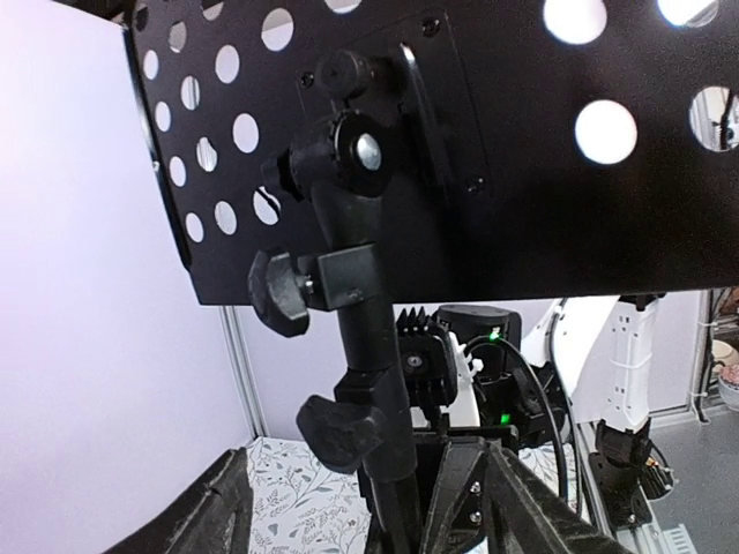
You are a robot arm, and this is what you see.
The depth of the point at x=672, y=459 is 50.2 centimeters.
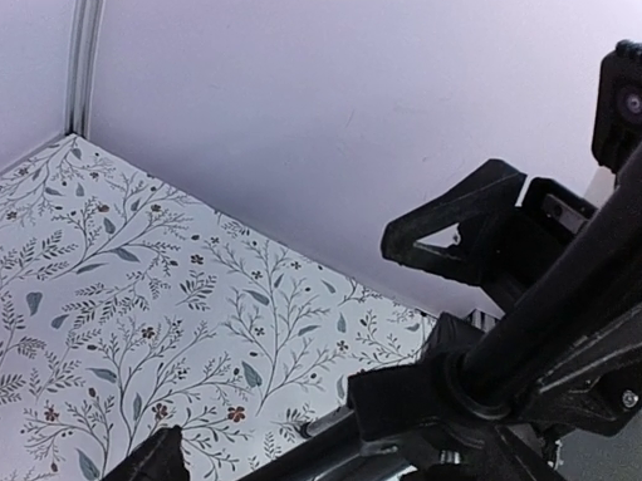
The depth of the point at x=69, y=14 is 49.1 centimeters.
